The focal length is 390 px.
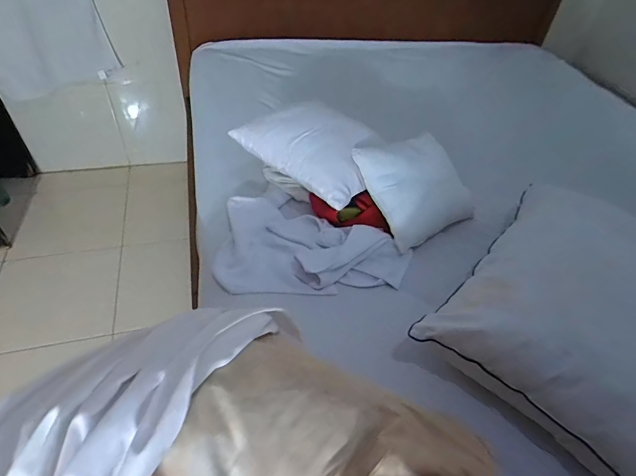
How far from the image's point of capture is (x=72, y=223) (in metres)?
1.870

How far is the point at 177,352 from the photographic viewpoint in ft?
1.498

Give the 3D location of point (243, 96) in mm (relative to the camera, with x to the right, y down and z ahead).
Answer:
(-244, -465, 1290)

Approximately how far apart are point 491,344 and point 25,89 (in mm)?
1915

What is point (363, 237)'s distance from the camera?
2.634ft

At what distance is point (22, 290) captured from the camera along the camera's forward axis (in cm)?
132.6

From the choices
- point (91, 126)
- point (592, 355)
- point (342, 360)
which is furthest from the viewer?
point (91, 126)

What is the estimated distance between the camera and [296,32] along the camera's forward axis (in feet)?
5.792

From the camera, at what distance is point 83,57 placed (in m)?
1.548

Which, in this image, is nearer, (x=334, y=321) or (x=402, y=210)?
(x=334, y=321)

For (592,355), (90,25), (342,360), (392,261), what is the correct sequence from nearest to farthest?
(592,355), (342,360), (392,261), (90,25)

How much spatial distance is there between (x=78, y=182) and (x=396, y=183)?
169.1 centimetres

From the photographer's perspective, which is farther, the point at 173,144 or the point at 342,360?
the point at 173,144

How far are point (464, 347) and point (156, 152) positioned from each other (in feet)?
5.802

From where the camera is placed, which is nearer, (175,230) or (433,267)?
(433,267)

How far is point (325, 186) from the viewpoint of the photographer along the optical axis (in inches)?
31.49

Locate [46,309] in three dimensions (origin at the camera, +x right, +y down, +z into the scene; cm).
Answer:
(-90.6, 24.1, 131.5)

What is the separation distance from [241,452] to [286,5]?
173.8 centimetres

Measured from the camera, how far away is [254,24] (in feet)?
5.592

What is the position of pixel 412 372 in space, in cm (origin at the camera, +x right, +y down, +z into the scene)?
(15.4, 22.1, 64.6)

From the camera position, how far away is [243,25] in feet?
5.593

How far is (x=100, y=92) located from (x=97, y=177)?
0.434 meters

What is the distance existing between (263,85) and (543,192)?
0.898m
